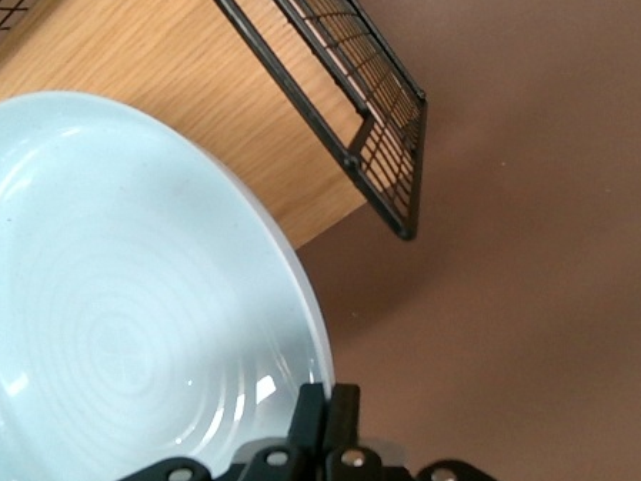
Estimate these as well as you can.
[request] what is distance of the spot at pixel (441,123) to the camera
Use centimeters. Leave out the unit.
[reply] 38.3
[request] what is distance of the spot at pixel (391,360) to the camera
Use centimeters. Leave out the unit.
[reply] 46.9
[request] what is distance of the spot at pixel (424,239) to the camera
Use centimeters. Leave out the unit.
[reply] 42.0
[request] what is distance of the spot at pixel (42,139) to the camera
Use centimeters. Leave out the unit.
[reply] 18.9
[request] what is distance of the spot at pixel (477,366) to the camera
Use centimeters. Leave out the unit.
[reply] 45.5
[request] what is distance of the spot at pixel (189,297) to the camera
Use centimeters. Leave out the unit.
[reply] 19.1
